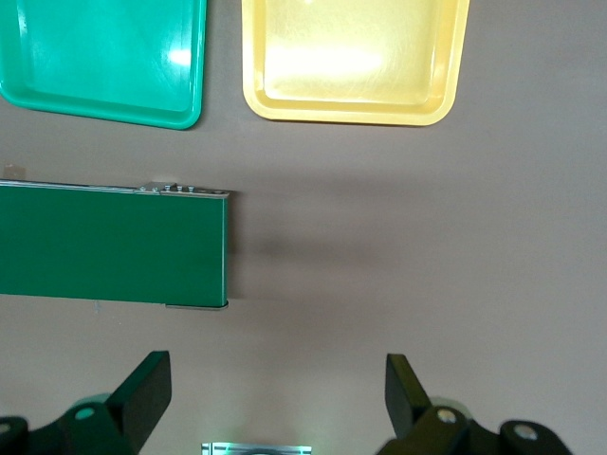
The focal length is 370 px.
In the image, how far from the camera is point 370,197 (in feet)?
1.708

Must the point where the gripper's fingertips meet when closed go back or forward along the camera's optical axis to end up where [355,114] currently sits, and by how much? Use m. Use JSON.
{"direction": "forward", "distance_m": 0.302}

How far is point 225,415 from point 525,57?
0.711 meters

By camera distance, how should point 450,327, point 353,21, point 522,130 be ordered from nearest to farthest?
1. point 353,21
2. point 522,130
3. point 450,327

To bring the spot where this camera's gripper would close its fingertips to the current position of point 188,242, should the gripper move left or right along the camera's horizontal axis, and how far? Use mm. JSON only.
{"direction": "left", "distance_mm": 139}

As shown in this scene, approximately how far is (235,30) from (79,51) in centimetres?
20.1

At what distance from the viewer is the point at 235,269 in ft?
1.809

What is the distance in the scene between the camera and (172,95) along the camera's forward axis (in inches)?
18.77

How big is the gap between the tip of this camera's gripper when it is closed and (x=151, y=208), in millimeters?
351

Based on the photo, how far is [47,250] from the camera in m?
0.467

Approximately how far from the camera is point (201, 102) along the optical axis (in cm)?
46.1

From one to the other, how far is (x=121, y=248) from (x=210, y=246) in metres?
0.113

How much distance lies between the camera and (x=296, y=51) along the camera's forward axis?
0.460 metres

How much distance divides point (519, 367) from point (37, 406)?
0.824 metres

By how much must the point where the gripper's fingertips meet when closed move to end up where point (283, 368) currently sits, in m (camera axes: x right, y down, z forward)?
(-0.027, 0.171, 0.442)

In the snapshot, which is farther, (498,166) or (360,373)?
(360,373)

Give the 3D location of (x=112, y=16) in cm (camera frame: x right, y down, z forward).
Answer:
(-23.9, -26.3, 44.8)

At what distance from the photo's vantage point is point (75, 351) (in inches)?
23.39

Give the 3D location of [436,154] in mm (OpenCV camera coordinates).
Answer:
(180, -103, 503)

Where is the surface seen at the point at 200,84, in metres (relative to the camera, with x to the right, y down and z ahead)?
(-0.131, -0.179, 0.453)

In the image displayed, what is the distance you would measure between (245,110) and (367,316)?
14.02 inches

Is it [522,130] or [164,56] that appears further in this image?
[522,130]

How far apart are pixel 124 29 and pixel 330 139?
29.2 centimetres

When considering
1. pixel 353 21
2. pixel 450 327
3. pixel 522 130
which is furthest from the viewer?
pixel 450 327

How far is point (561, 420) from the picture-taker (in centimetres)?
64.4

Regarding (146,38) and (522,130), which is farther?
(522,130)

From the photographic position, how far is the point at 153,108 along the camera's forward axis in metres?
0.481
